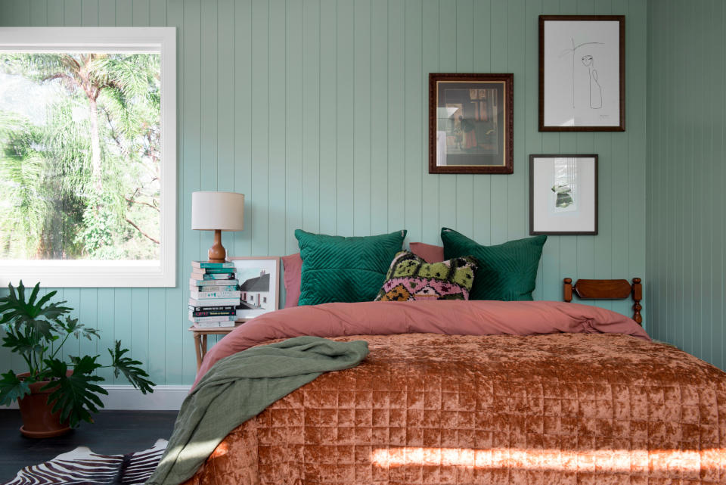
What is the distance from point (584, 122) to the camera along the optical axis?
10.4 feet

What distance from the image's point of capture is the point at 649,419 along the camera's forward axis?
4.46ft

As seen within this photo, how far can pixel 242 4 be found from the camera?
3148mm

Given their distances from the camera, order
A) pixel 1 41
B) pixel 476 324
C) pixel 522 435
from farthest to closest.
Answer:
pixel 1 41 > pixel 476 324 > pixel 522 435

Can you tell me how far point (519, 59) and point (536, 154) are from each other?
2.12 ft

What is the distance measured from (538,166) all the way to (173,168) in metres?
2.42

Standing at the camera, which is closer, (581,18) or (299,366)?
(299,366)

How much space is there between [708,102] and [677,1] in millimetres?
750

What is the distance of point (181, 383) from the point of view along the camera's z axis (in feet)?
10.3

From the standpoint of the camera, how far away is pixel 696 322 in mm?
2672

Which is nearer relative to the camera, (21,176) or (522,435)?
(522,435)

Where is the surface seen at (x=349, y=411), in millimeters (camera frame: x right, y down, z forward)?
(-40, 482, 1354)

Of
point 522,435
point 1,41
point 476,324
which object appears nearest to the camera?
point 522,435

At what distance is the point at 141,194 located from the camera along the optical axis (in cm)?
328

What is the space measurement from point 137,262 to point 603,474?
2976 millimetres

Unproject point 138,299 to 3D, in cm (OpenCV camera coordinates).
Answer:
(-149, 37, 315)

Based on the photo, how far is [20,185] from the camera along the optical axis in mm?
3232

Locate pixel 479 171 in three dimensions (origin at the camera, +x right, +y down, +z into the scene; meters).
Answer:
(0.78, -0.47, 3.16)

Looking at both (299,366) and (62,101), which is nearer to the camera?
(299,366)

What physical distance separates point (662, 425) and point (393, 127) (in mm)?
2315

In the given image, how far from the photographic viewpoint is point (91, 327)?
3133 millimetres

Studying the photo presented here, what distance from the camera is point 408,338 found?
1889 mm

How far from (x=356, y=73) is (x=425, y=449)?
8.23ft
